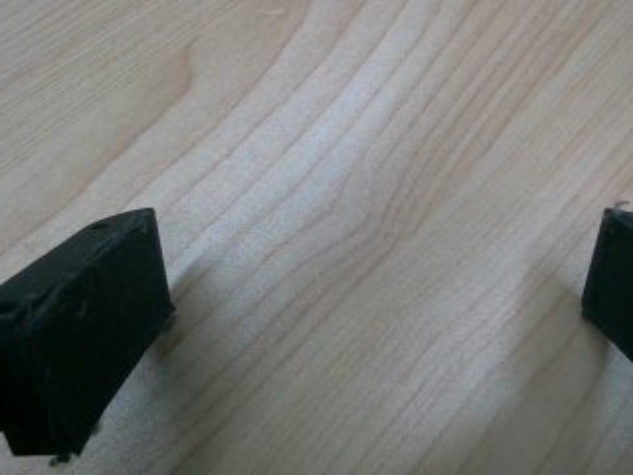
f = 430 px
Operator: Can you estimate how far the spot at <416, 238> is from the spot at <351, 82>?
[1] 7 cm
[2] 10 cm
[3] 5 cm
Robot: 3
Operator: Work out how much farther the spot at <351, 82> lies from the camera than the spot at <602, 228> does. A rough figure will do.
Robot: 5 cm
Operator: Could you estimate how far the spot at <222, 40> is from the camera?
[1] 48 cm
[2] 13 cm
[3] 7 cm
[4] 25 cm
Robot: 2
